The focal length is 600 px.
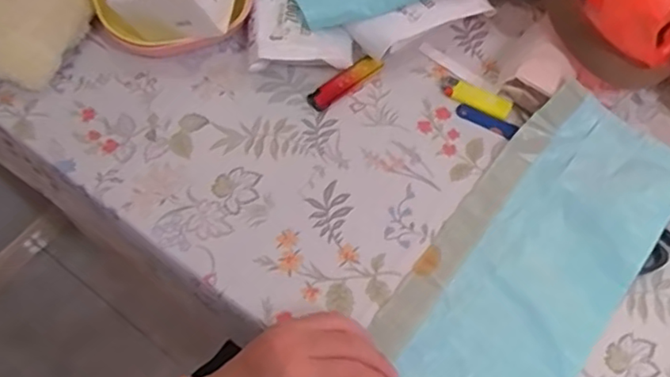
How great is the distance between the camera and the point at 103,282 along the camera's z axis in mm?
1279

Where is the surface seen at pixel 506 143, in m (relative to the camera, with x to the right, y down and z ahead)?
(0.156, -0.041, 0.549)

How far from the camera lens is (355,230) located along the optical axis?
508mm

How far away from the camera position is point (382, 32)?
55.5cm

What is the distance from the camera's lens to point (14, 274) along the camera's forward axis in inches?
48.92

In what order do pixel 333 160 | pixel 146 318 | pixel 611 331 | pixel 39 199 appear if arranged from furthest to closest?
1. pixel 146 318
2. pixel 39 199
3. pixel 333 160
4. pixel 611 331

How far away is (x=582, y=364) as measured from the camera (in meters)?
0.46

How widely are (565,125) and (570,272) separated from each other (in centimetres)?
13.5

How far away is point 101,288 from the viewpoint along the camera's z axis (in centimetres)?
127.4

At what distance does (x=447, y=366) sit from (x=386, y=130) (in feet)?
0.70

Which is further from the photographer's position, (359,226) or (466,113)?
(466,113)

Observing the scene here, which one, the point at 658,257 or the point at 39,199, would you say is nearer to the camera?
the point at 658,257

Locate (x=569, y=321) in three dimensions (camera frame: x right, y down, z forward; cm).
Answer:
(18.6, 10.5, 47.9)

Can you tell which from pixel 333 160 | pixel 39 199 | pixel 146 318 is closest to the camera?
pixel 333 160

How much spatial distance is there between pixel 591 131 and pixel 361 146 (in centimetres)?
20.7

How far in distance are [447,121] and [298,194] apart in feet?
0.51

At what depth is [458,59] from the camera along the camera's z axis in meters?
0.59

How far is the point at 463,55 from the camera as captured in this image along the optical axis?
596 millimetres

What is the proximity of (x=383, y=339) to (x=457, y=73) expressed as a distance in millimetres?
264

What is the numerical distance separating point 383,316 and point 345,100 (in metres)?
0.20

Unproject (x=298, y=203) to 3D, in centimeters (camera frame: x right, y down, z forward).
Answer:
(-3.1, 1.3, 51.9)

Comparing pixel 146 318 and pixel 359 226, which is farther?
pixel 146 318

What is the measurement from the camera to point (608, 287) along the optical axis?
490 mm
